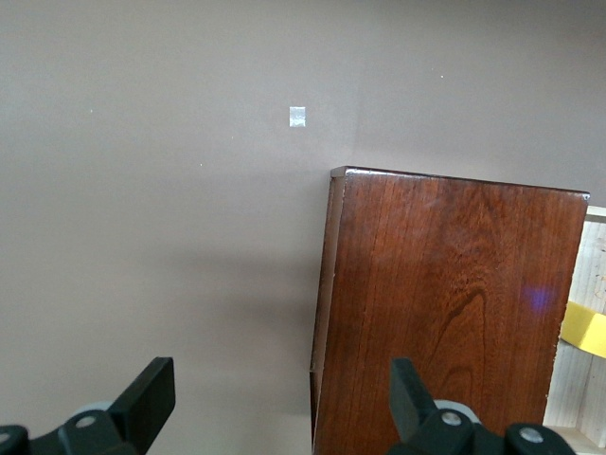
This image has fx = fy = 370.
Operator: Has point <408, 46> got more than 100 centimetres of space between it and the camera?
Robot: no
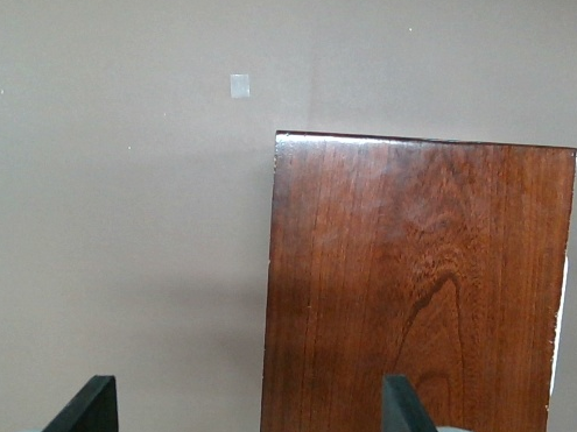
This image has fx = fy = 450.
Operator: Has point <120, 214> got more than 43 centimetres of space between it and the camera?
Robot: yes
